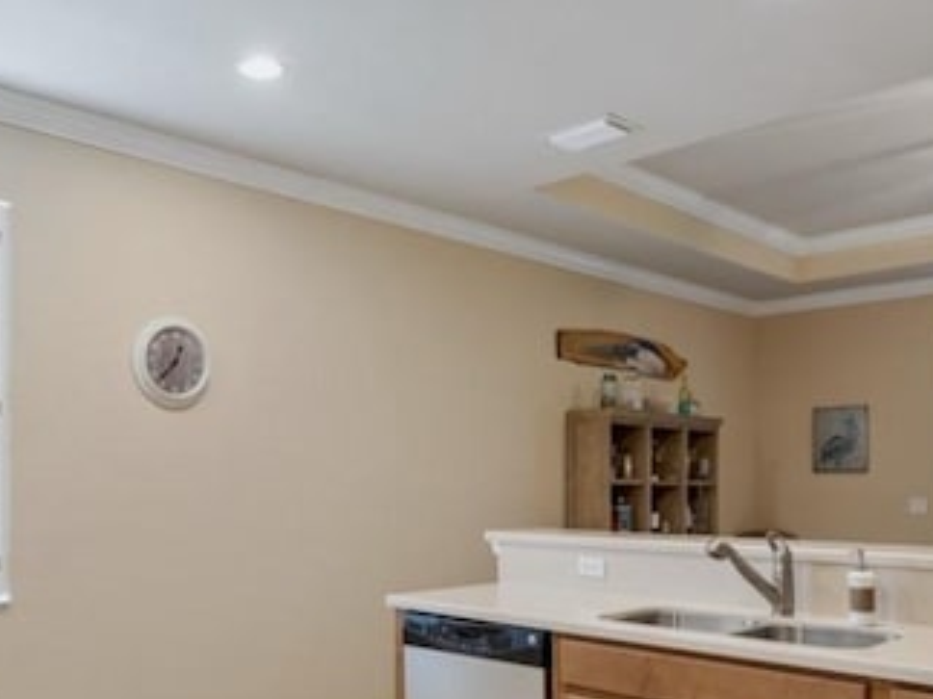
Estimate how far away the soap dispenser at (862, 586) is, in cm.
270.6
